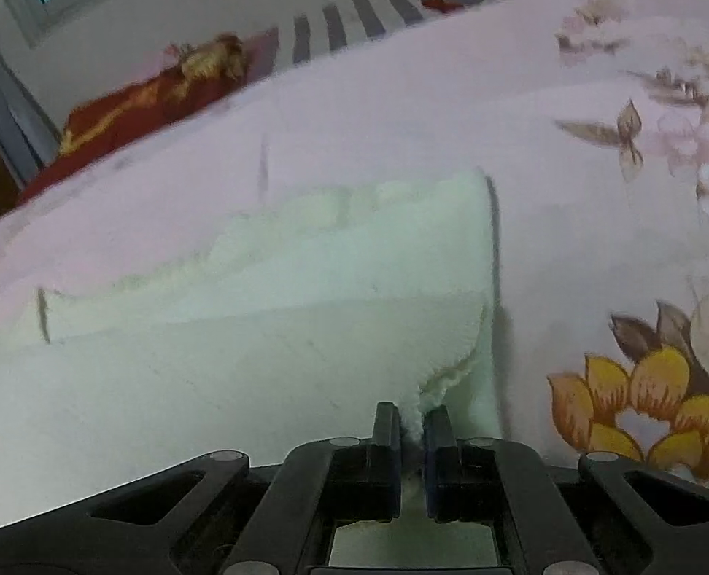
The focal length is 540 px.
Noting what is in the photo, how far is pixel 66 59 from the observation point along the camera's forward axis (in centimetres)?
163.2

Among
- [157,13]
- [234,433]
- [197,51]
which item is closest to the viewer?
[234,433]

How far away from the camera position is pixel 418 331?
0.177m

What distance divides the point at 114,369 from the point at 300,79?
0.918 feet

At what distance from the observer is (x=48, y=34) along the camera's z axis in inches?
61.64

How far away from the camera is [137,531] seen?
0.065 meters

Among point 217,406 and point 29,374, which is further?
point 29,374

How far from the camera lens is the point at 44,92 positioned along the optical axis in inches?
66.32

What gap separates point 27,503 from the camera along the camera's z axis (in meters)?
0.215

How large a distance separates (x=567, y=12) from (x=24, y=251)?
0.483 metres

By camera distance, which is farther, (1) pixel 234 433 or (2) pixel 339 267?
(2) pixel 339 267

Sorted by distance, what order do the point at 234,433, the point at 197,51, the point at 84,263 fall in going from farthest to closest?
1. the point at 197,51
2. the point at 84,263
3. the point at 234,433

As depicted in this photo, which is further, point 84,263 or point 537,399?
point 84,263

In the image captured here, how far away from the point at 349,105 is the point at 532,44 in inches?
5.31

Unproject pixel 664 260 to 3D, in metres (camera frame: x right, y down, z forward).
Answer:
(0.119, -0.011, 0.187)

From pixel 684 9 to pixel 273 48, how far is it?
1346 mm

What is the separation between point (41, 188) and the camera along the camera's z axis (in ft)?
3.718

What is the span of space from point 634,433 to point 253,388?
0.440 ft

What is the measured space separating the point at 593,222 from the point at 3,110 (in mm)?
2001

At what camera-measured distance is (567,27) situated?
0.341 meters

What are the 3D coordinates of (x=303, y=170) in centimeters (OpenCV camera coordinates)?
(-3.1, -6.9, 31.6)

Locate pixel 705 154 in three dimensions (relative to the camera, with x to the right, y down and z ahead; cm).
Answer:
(16.5, -6.4, 21.4)

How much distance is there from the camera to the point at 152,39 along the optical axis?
164.7 cm
